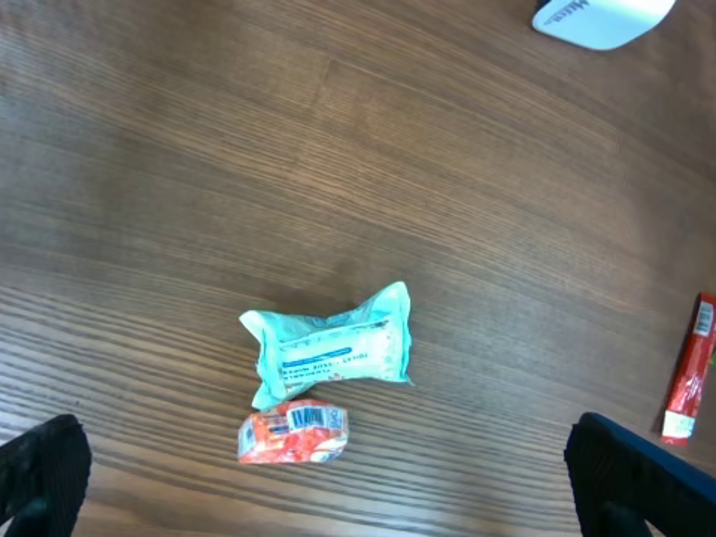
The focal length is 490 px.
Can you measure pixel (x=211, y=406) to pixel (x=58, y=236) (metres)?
0.16 metres.
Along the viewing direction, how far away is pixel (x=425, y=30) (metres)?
0.38 metres.
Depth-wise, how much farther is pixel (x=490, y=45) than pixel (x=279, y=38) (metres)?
0.05 metres.
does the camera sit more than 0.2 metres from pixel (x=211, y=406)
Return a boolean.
True
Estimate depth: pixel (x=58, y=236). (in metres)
0.31 metres.
